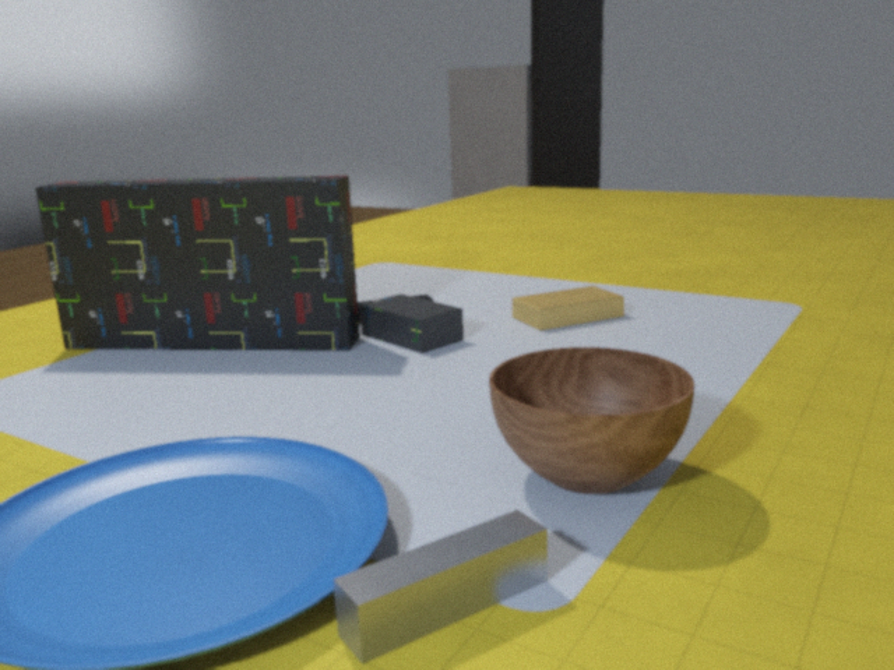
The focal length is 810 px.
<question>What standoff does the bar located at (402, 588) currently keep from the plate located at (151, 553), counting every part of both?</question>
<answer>0.6 cm.</answer>
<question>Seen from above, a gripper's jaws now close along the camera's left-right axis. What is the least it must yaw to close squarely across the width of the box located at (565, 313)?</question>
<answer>66°.</answer>
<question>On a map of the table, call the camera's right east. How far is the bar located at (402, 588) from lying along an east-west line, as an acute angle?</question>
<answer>33°.</answer>
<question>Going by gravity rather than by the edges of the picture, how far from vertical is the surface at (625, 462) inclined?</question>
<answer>24°.</answer>
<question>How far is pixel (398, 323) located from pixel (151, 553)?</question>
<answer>26.8 cm.</answer>
